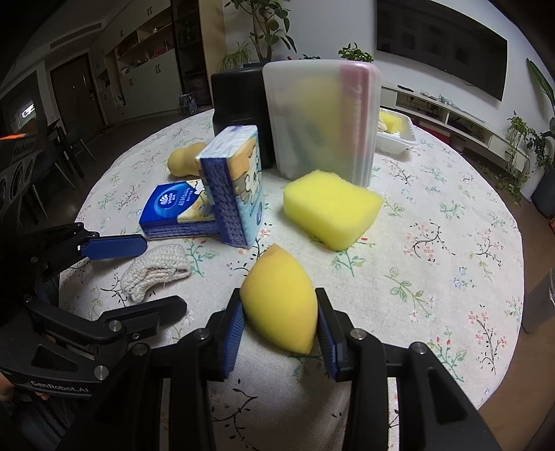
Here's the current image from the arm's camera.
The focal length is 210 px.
- Distance between pixel (288,166) and the frosted container seen at (323,121) please
In metres, please. Round it.
= 0.06
